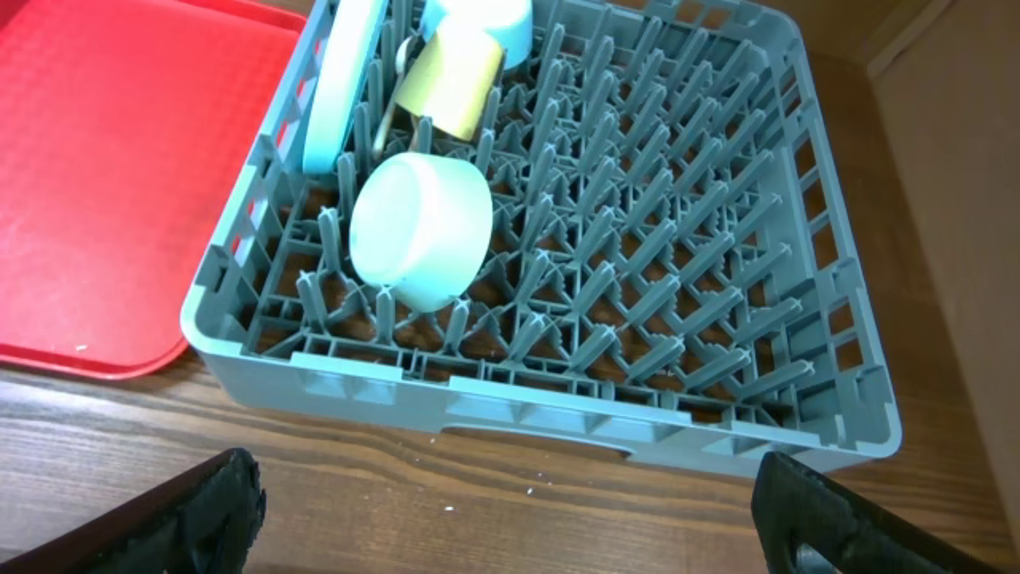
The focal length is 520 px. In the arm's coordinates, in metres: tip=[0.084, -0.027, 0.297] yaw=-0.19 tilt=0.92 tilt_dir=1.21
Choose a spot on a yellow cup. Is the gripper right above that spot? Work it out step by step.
Yellow cup: pixel (451, 74)
Going straight down, the gripper lands at: (411, 528)
Offset right in the picture ≈ -0.002 m
Offset up in the picture ≈ 0.334 m
Picture right, in the arm's axes = (cos(yaw), sin(yaw)) = (cos(-0.19), sin(-0.19)) = (0.982, -0.189)
Picture up, in the arm's axes = (-sin(yaw), cos(yaw)) = (0.189, 0.982)
Move = offset right × picture right + offset up × picture up = -0.002 × (0.982, -0.189) + 0.334 × (0.189, 0.982) = (0.061, 0.328) m
Goal = tip + move = (0.084, -0.027) + (0.061, 0.328) = (0.145, 0.301) m
Length of the move = √(0.061² + 0.328²) = 0.334 m
Lined up (within 0.02 m)? 0.334 ≥ 0.02, so no
